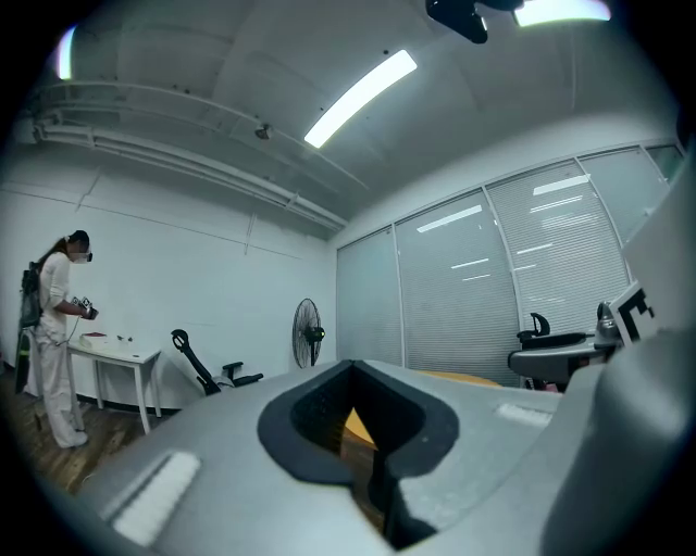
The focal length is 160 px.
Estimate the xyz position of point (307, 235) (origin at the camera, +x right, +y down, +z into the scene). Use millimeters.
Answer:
(-706, -731, 2569)

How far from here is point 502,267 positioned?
1.054 m

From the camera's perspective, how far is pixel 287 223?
2.358 m

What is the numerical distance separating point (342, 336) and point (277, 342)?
85.8 cm

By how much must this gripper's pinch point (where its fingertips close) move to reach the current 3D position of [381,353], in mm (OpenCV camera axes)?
(334, 776, 1630)

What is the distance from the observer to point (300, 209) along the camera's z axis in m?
2.077

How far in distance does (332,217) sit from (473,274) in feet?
6.346

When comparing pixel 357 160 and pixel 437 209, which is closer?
pixel 437 209

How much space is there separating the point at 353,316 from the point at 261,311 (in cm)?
117.6

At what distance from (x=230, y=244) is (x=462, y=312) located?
2585 millimetres

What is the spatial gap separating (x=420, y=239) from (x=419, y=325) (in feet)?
2.913

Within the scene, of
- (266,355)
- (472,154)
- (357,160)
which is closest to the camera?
(472,154)

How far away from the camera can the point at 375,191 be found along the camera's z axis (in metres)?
2.184

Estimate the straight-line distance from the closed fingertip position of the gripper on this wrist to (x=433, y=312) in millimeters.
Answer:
1549

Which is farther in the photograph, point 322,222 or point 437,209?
point 322,222

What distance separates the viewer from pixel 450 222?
1.422m

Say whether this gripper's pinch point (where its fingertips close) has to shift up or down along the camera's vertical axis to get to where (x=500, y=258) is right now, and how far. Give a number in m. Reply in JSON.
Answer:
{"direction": "up", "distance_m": 0.227}

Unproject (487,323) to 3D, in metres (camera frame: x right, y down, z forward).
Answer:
(1.111, 0.351, 1.085)

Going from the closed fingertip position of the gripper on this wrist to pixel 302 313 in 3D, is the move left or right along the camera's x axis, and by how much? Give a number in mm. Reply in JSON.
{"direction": "left", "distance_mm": 521}

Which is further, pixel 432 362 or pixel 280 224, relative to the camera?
pixel 280 224

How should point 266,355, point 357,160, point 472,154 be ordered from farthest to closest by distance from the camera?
point 357,160 > point 266,355 > point 472,154

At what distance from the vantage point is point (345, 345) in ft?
7.038

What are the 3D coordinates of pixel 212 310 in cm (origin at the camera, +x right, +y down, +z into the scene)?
(-151.2, 33.1, 147.5)

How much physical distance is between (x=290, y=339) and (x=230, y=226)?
5.458 feet

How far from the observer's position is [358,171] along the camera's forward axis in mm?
2292

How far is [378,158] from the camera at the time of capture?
1.873m

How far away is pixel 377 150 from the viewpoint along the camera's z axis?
1.898 metres
